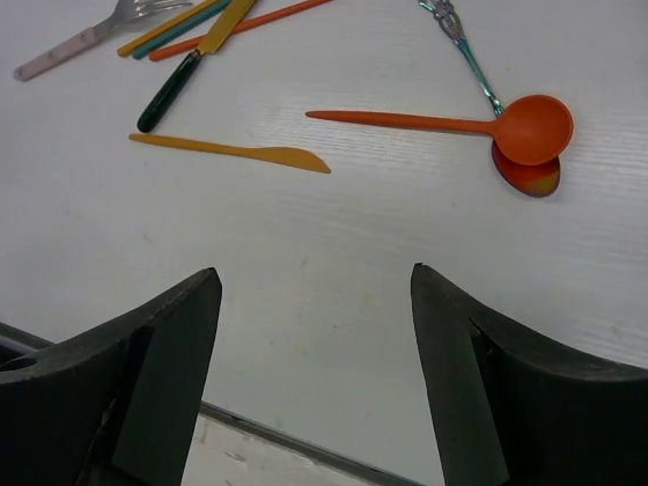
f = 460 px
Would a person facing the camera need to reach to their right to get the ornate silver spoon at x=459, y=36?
No
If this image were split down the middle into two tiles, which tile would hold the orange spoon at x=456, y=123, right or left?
Right
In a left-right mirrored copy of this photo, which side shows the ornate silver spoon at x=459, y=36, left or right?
Left
